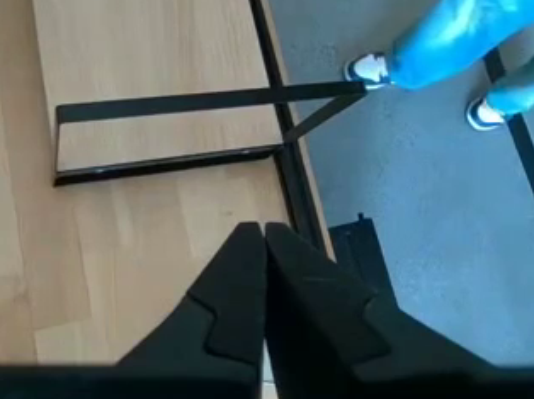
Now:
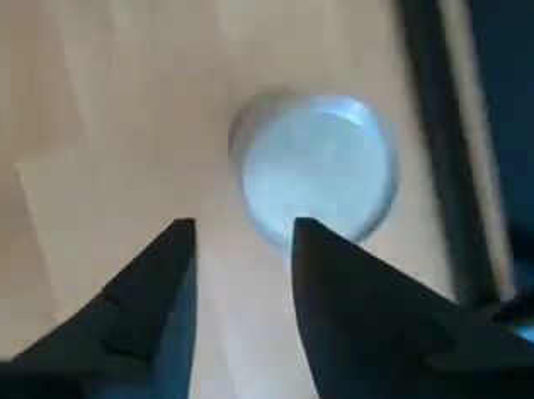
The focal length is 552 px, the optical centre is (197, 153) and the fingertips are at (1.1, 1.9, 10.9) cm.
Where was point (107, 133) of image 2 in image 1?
[107, 316]
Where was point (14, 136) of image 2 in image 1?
[37, 314]
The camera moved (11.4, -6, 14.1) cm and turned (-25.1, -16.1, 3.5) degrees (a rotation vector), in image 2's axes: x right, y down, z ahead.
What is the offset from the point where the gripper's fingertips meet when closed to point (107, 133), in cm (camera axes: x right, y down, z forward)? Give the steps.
Match in image 1: (107, 316)
Lens distortion: small
With the camera's turn undone = (107, 316) rotated by (25.1, 16.1, -3.5) degrees = (268, 68)
Disparity in x = 268 - 107 = 161 px
Pixels from centre = 268 - 197 = 71 px
Depth = (focal length * move right - pixels from centre * move ahead) / disparity = (552 * 11.4 - 71 * 14.1) / 161 = (6292.8 - 1001.1) / 161 = 5291.7 / 161 = 32.9 cm
Right of the camera = (x - centre x) * depth / focal length = (107 - 197) * 32.9 / 552 = -5.4 cm
Down from the camera = (y - centre y) * depth / focal length = (133 - 153) * 32.9 / 552 = -1.2 cm
From the fingertips = (right, down, depth) - fingertips = (-5.4, -1.2, 32.9) - (1.1, 1.9, 10.9) = (-6.5, -3.1, 22.0) cm
Is that point where the fingertips would close? no
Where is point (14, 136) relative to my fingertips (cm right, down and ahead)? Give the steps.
Match in image 1: (37, 314)
Lens distortion: small
With the camera's turn undone = (37, 314) rotated by (25.1, 16.1, -3.5) degrees = (203, 69)
Disparity in x = 203 - 14 = 189 px
Pixels from centre = 203 - 197 = 6 px
Depth = (focal length * move right - pixels from centre * move ahead) / disparity = (552 * 11.4 - 6 * 14.1) / 189 = (6292.8 - 84.6) / 189 = 6208.2 / 189 = 32.8 cm
Right of the camera = (x - centre x) * depth / focal length = (14 - 197) * 32.8 / 552 = -10.9 cm
Down from the camera = (y - centre y) * depth / focal length = (136 - 153) * 32.8 / 552 = -1.0 cm
From the fingertips = (right, down, depth) - fingertips = (-10.9, -1.0, 32.8) - (1.1, 1.9, 10.9) = (-12.0, -2.9, 21.9) cm
Is that point where the fingertips would close? no
